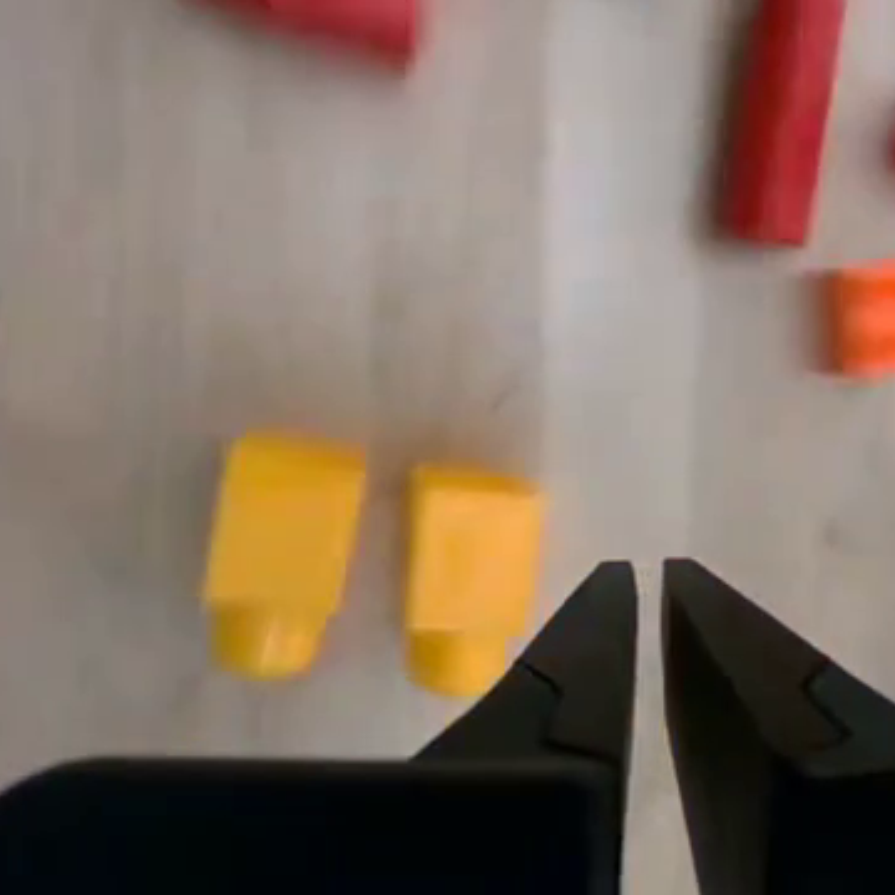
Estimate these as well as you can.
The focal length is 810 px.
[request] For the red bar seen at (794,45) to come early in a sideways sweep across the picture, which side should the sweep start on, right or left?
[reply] right
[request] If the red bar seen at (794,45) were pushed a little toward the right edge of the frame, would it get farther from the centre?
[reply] yes
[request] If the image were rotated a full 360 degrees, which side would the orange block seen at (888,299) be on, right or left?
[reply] right
